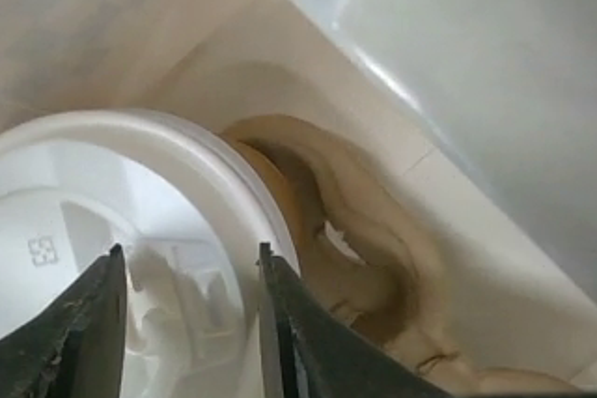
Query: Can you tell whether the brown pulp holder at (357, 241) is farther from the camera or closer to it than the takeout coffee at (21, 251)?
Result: Farther
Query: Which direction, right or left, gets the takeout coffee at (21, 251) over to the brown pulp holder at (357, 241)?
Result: Right
